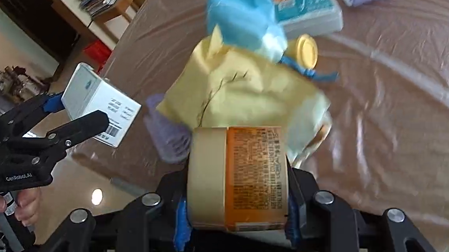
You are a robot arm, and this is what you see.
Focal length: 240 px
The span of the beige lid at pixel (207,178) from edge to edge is 14 millimetres.
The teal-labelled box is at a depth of 252 millimetres.
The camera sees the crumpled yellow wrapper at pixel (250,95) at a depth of 185 millimetres.
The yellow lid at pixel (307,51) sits 227 millimetres from the camera.
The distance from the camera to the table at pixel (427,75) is 182 millimetres.
